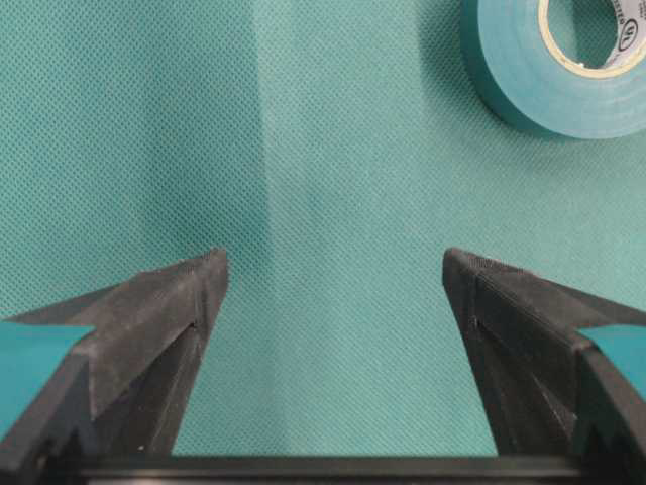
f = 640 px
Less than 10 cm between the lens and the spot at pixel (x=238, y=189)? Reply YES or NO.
NO
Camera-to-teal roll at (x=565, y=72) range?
approximately 19.1 cm
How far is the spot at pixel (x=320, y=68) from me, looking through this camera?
approximately 20.2 cm
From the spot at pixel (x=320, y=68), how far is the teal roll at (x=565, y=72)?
approximately 7.4 cm
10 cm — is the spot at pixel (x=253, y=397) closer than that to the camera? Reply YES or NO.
NO
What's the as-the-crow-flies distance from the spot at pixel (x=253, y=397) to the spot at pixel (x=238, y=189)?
approximately 6.7 cm
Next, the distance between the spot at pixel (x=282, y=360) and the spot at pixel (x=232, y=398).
approximately 2.0 cm
